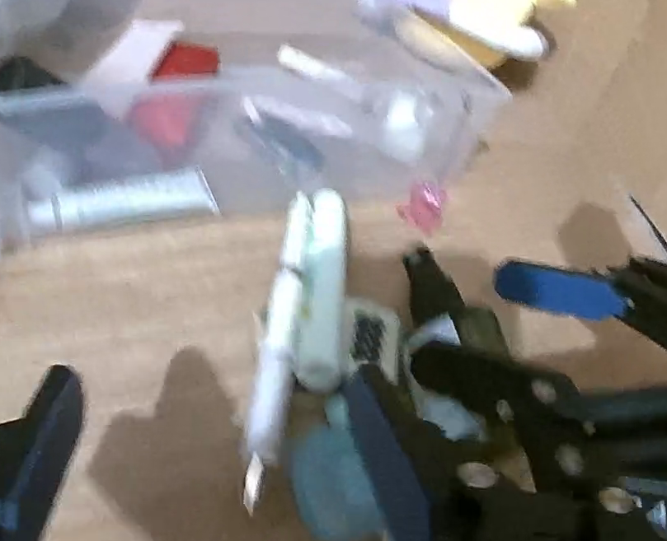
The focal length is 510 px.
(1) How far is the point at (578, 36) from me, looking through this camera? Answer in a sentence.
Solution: The range from the camera to the point at (578, 36) is 41 cm.
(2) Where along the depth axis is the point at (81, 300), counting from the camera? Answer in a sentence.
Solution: Along the camera's viewing axis, the point at (81, 300) is 18 cm out.
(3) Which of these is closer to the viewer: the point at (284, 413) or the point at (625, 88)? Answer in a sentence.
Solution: The nearer to the camera, of the point at (284, 413) and the point at (625, 88), is the point at (284, 413).
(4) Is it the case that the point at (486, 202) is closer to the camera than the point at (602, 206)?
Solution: yes
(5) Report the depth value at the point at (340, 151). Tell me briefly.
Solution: The depth of the point at (340, 151) is 23 cm.
